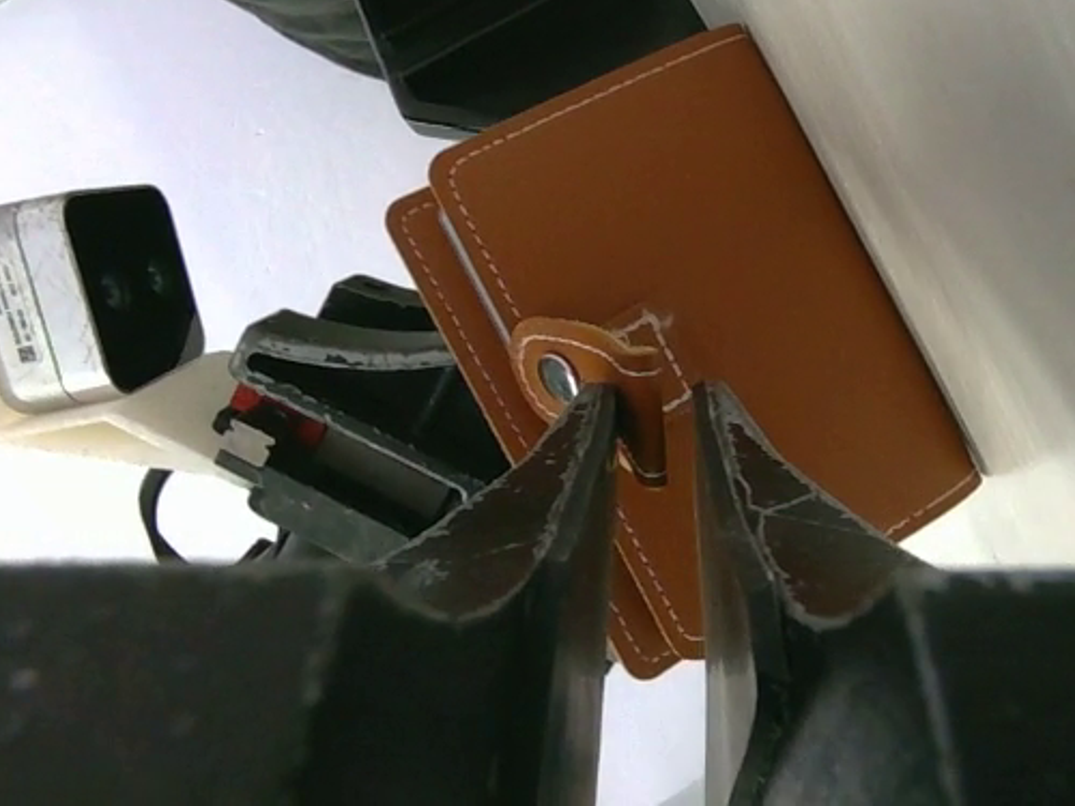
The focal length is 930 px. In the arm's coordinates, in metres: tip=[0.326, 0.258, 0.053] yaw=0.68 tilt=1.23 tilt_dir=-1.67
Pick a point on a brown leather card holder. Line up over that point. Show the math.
Brown leather card holder: pixel (624, 237)
Going straight down, the gripper lands at: (914, 268)
Error right in the picture ≈ -0.026 m
Error up in the picture ≈ -0.018 m, ignoring height (the point only appears above the landing spot because of the viewpoint)
Picture right, in the arm's axes = (cos(yaw), sin(yaw)) = (cos(0.68), sin(0.68)) = (0.778, 0.629)
Picture up, in the arm's axes = (-sin(yaw), cos(yaw)) = (-0.629, 0.778)
Move = error right · picture right + error up · picture up = -0.026 · (0.778, 0.629) + (-0.018) · (-0.629, 0.778) = (-0.009, -0.030) m
New position = tip + move = (0.326, 0.258) + (-0.009, -0.030) = (0.317, 0.228) m
Length of the move = √((-0.009)² + (-0.030)²) = 0.031 m
Lined up before moving (within 0.02 m)? 0.031 ≥ 0.02, so no
